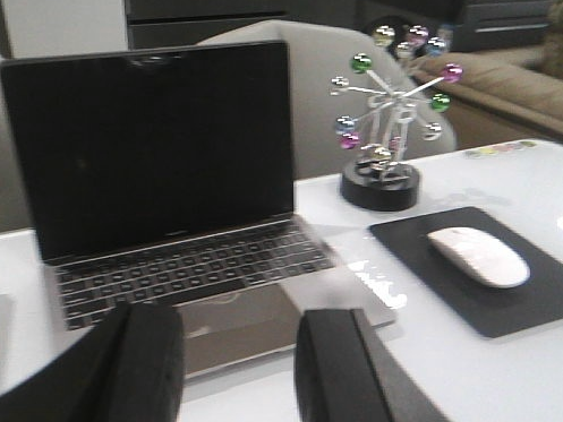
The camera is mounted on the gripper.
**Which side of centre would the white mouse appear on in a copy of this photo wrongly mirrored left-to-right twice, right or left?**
right

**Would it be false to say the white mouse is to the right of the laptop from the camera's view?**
no

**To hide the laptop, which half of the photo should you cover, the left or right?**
left

